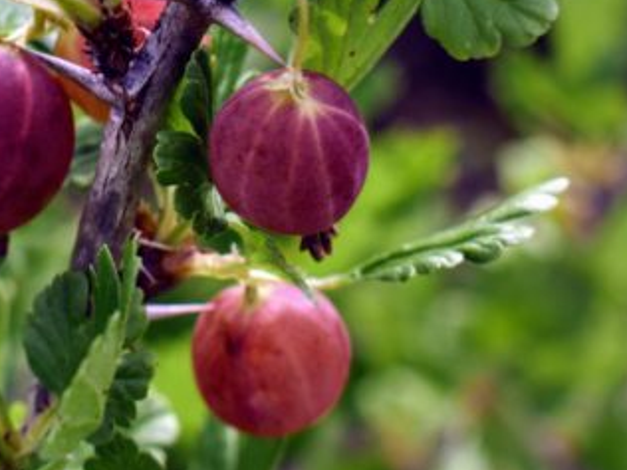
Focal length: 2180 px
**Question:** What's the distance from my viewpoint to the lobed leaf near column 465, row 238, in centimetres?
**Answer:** About 19.5 centimetres from the camera.

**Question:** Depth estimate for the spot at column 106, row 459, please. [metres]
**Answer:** Looks like 0.199 metres.

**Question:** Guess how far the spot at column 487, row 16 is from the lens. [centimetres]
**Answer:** I'd estimate 19.3 centimetres.

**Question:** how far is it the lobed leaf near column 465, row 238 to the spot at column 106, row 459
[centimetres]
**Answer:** roughly 3.8 centimetres

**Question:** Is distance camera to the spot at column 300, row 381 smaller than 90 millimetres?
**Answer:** nope

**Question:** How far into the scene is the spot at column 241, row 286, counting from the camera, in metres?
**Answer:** Close to 0.209 metres.

